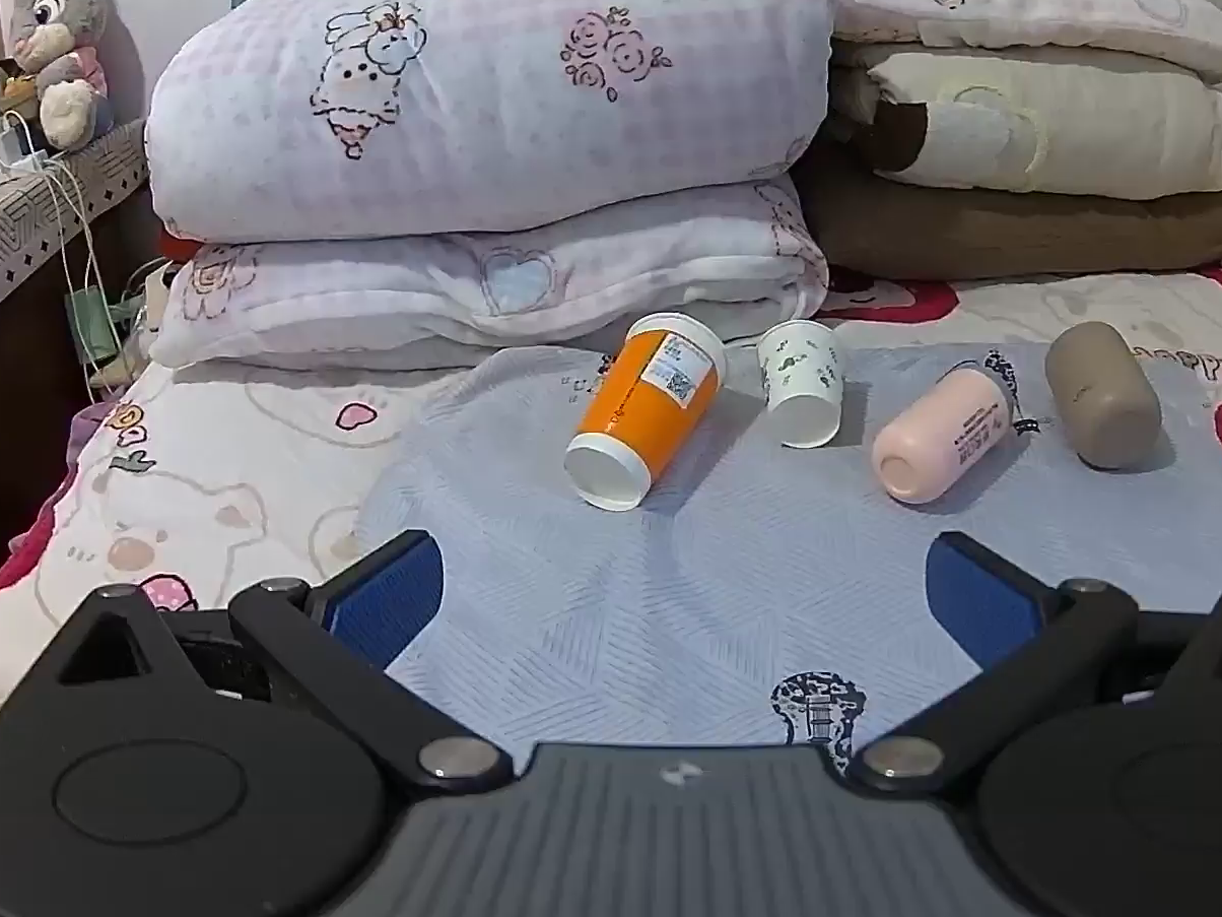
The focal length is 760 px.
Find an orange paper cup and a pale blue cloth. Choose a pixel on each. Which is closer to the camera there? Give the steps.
Orange paper cup: pixel (669, 373), depth ≈ 53.5 cm
Pale blue cloth: pixel (754, 602), depth ≈ 44.3 cm
Comparison: 44.3 < 53.5
Closer to the camera: pale blue cloth
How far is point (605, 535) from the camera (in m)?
0.491
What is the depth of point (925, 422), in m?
0.492
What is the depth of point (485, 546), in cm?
48.7
